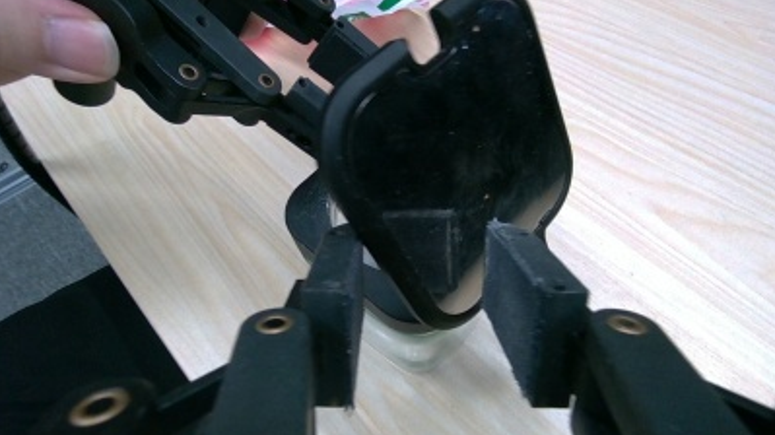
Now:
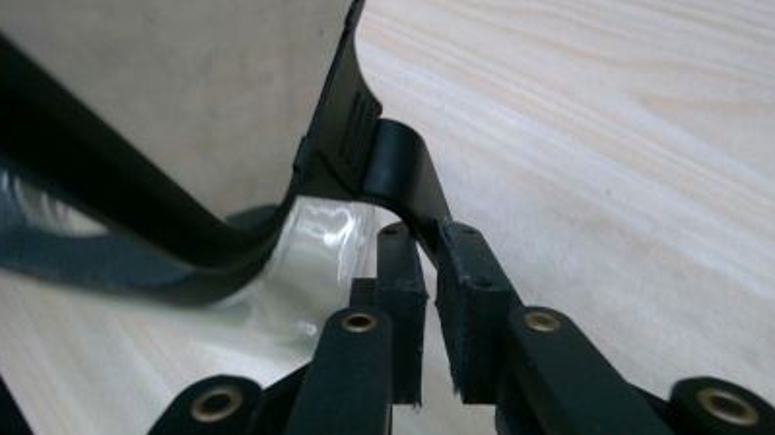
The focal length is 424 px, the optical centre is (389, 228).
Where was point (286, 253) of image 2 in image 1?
hidden
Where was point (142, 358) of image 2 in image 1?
hidden
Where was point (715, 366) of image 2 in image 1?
hidden
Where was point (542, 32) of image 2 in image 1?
[588, 147]
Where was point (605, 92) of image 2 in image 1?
[631, 200]
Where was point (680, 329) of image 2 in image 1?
hidden
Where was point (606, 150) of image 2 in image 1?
[631, 243]
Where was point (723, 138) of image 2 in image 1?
[710, 246]
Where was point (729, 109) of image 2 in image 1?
[715, 226]
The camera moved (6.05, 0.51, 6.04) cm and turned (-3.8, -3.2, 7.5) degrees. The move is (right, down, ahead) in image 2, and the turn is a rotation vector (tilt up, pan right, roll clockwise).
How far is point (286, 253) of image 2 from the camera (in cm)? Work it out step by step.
Match in image 1: hidden, so can't triangulate
Estimated depth: about 16.5 cm
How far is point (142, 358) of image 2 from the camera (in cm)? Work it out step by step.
Match in image 1: hidden, so can't triangulate
Estimated depth: about 15.7 cm
